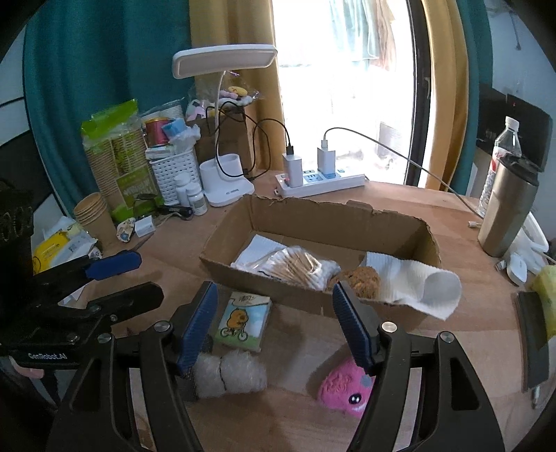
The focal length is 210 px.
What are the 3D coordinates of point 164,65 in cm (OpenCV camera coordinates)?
(-33.0, -48.6, 44.3)

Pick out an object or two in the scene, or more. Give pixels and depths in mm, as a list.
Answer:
- brown sponge (363, 278): 192 mm
- white paper towel (417, 282): 167 mm
- box (264, 278): 198 mm
- tissue pack (243, 322): 205 mm
- plush toy (342, 386): 137 mm

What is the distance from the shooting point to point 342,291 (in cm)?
10.3

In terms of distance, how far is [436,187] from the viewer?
0.790m

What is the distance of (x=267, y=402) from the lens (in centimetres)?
15.5

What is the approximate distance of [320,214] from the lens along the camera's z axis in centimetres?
28.2

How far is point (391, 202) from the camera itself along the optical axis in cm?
38.0

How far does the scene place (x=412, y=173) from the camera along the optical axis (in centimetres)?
107.6

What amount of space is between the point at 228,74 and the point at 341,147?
176.2 cm

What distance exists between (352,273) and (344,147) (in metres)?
2.021

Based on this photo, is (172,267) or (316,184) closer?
(172,267)

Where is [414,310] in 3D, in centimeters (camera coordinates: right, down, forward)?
(12.2, 7.2, 14.8)

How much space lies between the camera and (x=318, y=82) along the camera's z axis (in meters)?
1.505

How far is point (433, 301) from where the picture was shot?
0.136 meters

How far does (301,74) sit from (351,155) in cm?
94.2

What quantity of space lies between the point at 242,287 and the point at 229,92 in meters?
0.447

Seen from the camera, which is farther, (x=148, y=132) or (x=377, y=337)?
(x=148, y=132)

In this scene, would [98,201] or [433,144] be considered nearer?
[98,201]
